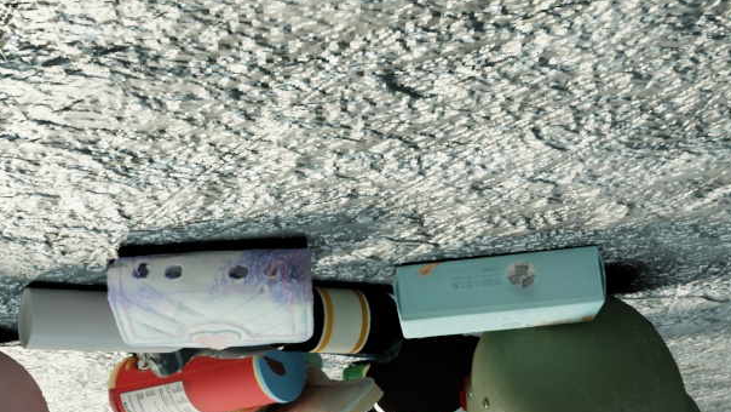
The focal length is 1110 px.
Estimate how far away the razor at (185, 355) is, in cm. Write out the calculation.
Opposite edges: (138, 364), (275, 349)
Real size across the line of sight ≈ 13.2 cm
Size in pixels = √((275 − 138)² + (364 − 349)²) = 138 px
Depth = focal length × real size / size in pixels = 1110 × 13.2 / 138 = 106.2 cm
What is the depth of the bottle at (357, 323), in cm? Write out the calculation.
Opposite edges: (278, 345), (419, 339)
Real size across the line of sight ≈ 13.0 cm
Size in pixels = √((419 − 278)² + (345 − 339)²) = 141 px
Depth = focal length × real size / size in pixels = 1110 × 13.0 / 141 = 102.3 cm
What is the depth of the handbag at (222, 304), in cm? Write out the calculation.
Opposite edges: (108, 303), (313, 294)
Real size across the line of sight ≈ 16.3 cm
Size in pixels = √((313 − 108)² + (303 − 294)²) = 205 px
Depth = focal length × real size / size in pixels = 1110 × 16.3 / 205 = 88.3 cm
